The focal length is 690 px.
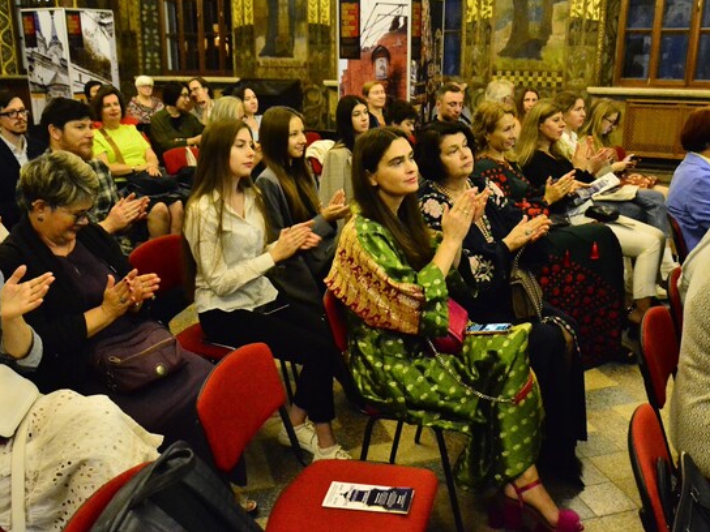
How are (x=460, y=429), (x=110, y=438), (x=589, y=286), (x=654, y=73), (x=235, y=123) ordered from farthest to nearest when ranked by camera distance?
(x=654, y=73)
(x=589, y=286)
(x=235, y=123)
(x=460, y=429)
(x=110, y=438)

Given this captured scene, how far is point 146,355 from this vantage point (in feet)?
8.10

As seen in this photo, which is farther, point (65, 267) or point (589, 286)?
point (589, 286)

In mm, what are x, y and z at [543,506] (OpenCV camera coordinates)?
(668, 853, 2428)

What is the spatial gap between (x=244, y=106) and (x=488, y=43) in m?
4.68

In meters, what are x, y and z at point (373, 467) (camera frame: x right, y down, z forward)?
(0.06, 0.61, 2.09)

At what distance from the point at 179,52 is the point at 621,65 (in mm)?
7663

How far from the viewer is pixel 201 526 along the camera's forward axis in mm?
1547

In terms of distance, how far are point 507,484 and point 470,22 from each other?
9.07 m

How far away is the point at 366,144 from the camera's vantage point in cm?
267

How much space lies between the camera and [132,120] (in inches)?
299

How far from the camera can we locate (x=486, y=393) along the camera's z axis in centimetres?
249

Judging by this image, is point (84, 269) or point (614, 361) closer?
point (84, 269)

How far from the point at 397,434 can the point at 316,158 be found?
3.32 metres

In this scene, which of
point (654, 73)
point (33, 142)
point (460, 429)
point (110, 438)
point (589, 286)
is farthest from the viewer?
point (654, 73)

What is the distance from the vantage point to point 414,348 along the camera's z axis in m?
2.49

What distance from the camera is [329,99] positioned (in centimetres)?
1136

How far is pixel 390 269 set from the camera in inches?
94.6

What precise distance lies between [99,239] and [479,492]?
1842 millimetres

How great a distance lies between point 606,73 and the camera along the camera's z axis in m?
9.71

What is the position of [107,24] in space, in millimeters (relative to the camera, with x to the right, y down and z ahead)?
(-3382, -3316, 9609)

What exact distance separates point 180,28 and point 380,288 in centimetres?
1153
